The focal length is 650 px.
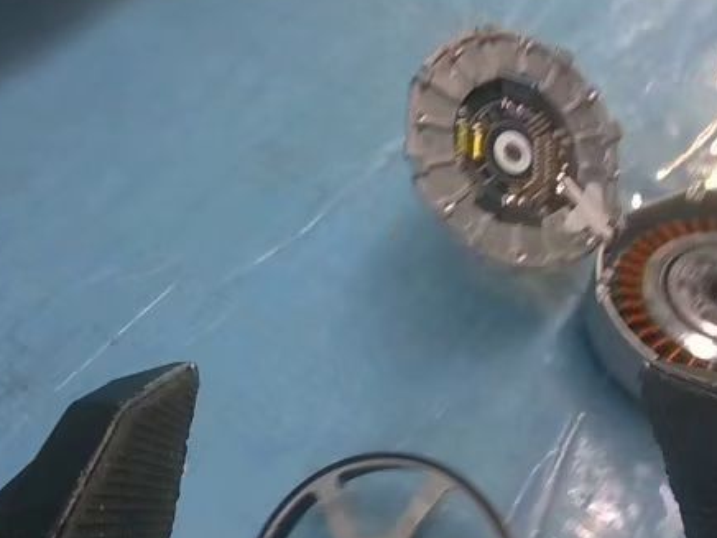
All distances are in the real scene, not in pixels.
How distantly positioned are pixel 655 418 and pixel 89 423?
83 millimetres

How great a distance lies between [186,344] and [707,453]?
0.220 metres

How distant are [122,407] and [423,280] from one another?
8.40 inches

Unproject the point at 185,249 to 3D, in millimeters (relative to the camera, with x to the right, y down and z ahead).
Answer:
(-82, -9, 308)

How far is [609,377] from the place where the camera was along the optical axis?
244 mm

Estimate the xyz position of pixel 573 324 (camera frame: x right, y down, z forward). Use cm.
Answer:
(8.7, 2.3, 26.1)

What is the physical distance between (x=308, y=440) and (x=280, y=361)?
3.8cm

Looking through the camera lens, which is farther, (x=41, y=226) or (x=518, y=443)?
(x=41, y=226)

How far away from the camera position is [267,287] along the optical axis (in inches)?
11.35

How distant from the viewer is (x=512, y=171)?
24.7 cm

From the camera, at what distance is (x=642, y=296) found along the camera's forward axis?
0.240 metres

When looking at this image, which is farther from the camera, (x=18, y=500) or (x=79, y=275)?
(x=79, y=275)

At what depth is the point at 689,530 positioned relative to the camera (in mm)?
92

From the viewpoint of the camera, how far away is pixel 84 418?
0.077 meters

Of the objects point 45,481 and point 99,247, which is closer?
point 45,481

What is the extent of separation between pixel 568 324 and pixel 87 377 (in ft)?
0.654

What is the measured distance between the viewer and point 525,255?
23.5 centimetres

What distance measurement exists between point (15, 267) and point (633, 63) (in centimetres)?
34.9

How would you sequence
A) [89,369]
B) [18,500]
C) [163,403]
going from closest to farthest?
[18,500], [163,403], [89,369]

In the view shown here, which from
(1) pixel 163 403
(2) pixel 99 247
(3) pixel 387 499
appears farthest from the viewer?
(2) pixel 99 247

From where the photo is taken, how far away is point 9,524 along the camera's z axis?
6.1cm

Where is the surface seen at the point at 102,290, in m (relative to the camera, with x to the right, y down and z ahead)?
(-0.118, 0.010, 0.295)

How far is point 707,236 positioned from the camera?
10.01 inches
